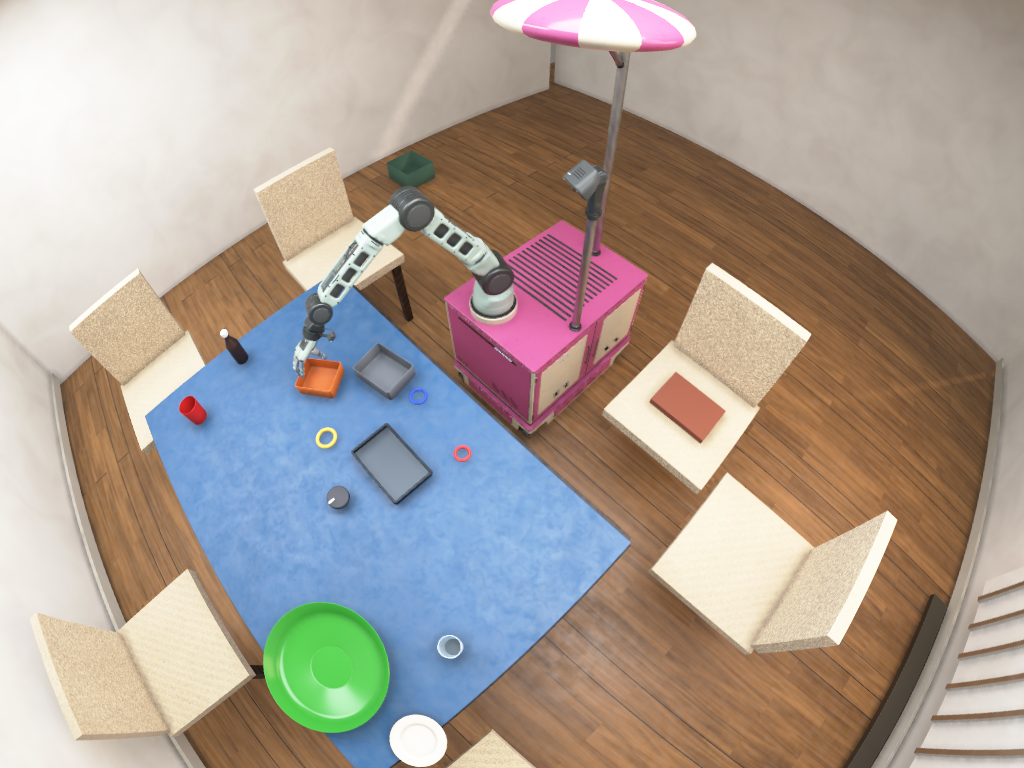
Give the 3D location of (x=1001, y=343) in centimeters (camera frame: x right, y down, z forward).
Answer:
(412.5, -34.1, 241.4)

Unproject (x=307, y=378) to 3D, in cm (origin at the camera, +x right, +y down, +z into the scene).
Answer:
(-71.4, -1.9, 154.0)

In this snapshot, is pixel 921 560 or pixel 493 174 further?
pixel 493 174

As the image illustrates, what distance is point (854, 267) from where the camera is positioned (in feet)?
9.831

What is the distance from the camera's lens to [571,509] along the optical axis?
4.286 ft

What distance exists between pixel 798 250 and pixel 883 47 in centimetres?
179.6

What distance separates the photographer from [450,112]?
3.792 meters

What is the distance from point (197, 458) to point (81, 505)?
5.208 feet

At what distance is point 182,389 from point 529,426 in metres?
1.489

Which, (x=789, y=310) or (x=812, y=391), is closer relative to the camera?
(x=812, y=391)

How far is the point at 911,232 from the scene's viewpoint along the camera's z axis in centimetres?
270.5

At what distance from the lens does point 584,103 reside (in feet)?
13.849

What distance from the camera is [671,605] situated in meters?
1.813

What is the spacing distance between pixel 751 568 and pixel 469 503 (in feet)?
3.330

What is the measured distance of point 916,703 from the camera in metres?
1.297

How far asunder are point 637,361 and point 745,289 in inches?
40.65

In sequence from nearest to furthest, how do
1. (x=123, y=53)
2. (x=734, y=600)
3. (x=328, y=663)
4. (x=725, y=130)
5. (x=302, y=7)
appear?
(x=328, y=663), (x=734, y=600), (x=123, y=53), (x=302, y=7), (x=725, y=130)

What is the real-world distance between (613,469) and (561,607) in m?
1.081

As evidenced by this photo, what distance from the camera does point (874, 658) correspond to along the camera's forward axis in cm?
156.2

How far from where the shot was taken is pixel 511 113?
4058mm

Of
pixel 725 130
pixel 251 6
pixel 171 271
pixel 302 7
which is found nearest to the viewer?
pixel 251 6

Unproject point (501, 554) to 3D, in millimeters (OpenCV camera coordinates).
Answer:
(-29, 469, 1238)

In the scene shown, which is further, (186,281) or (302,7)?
(186,281)
